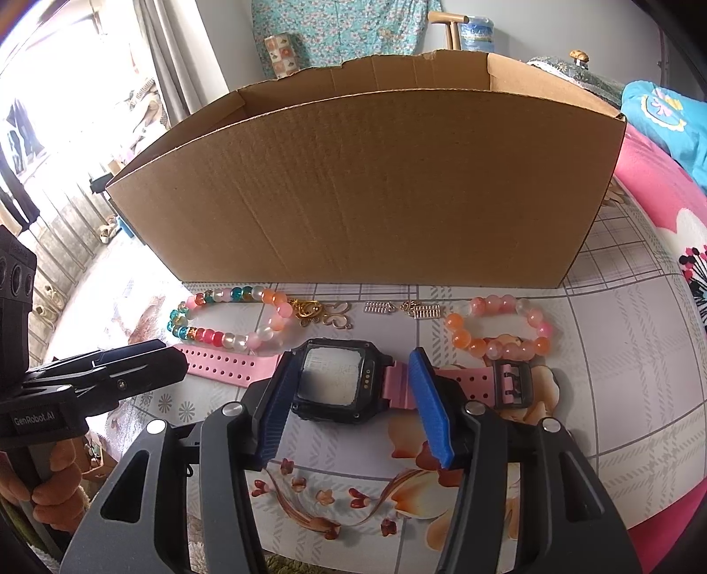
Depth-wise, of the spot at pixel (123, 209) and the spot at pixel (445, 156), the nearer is the spot at pixel (445, 156).
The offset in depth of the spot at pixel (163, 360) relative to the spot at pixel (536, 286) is -1 in.
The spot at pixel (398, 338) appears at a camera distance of 6 in.
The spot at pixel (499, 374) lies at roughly 4 in from the camera.
